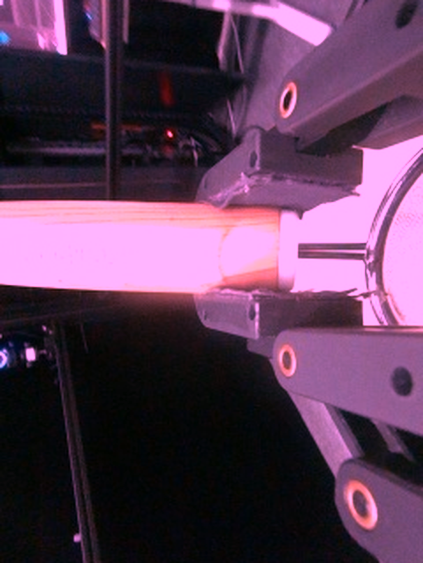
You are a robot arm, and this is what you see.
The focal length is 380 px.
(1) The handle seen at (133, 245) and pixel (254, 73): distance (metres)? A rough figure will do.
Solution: 1.91
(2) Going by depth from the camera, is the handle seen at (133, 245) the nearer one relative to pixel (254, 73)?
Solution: Yes
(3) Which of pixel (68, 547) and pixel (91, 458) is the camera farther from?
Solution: pixel (91, 458)
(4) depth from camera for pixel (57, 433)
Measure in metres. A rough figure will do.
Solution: 1.28
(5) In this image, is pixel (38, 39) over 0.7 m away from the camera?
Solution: Yes
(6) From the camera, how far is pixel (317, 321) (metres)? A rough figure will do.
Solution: 0.08
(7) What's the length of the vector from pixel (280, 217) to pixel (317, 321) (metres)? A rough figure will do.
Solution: 0.03
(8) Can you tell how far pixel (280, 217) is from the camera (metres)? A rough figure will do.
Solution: 0.10
